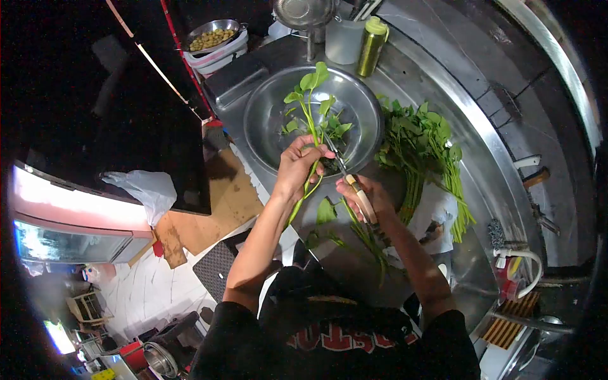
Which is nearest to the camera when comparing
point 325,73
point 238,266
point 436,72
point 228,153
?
point 325,73

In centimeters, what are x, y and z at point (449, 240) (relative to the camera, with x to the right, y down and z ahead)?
(46.0, 17.1, 50.9)

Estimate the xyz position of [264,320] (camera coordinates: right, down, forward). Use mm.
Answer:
(-137, 386, 465)

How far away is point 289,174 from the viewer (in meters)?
0.317

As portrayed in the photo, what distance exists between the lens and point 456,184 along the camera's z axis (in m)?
0.502

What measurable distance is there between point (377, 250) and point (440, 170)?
1.065 feet

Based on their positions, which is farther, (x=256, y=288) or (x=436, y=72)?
(x=436, y=72)

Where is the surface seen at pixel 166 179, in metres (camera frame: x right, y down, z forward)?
(-0.677, -0.046, 0.724)

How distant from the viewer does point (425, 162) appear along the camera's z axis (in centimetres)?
51.9

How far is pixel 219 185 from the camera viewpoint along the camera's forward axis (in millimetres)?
1319

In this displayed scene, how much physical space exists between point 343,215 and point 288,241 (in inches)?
32.45

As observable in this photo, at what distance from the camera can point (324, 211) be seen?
0.544 metres

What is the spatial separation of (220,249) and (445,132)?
1102 millimetres

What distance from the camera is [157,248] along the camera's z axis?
3.934ft

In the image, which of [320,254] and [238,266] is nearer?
[238,266]

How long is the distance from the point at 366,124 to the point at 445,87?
329 millimetres

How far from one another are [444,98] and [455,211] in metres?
0.369

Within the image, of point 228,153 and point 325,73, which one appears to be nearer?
point 325,73

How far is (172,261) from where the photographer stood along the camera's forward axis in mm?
1188

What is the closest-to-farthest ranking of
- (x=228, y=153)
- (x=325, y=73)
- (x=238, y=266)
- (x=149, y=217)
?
(x=325, y=73), (x=238, y=266), (x=149, y=217), (x=228, y=153)

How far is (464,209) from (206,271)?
3.771 ft

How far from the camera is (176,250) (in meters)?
1.215

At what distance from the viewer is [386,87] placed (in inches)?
26.08
